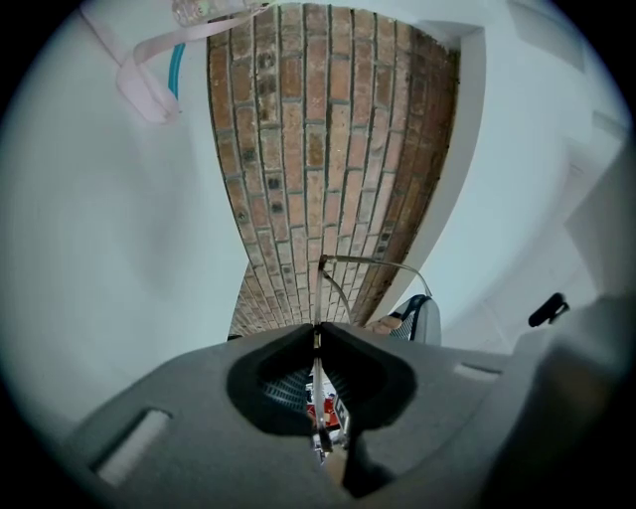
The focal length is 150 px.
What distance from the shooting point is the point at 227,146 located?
317 millimetres

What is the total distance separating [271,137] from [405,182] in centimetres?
44.4

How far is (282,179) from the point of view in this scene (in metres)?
0.403

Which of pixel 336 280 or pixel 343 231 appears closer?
pixel 343 231

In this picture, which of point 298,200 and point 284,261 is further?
point 284,261

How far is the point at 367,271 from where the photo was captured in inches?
29.35

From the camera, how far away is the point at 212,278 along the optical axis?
33.2 cm

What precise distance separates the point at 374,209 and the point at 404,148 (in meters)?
0.226

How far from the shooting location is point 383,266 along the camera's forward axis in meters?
0.735

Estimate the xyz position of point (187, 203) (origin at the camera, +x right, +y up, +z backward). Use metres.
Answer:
(-0.266, 0.100, -0.241)

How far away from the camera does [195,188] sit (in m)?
0.261

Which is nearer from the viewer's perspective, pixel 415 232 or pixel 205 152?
pixel 205 152

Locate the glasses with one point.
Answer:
(319, 297)

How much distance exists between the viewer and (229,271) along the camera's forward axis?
0.420 meters

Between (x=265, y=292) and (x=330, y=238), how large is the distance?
453mm

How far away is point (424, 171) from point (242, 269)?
29.25 inches

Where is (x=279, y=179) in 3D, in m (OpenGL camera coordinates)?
(-0.110, 0.210, -0.401)

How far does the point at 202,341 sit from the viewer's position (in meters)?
0.259
